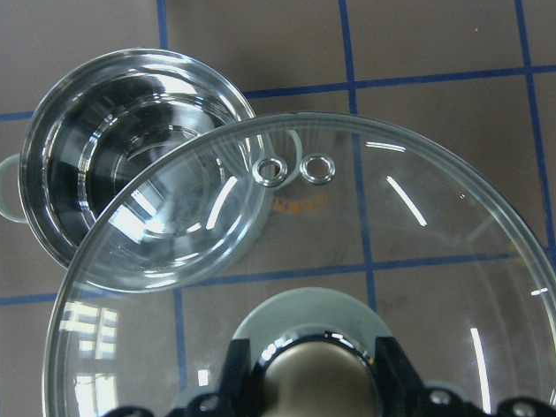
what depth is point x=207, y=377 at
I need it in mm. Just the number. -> 229
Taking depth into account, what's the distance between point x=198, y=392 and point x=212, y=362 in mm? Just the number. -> 118
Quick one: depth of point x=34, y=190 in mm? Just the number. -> 400
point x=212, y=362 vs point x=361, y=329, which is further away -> point x=212, y=362
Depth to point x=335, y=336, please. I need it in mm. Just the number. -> 141
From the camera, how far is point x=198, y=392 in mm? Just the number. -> 118
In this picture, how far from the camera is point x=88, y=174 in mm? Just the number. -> 457
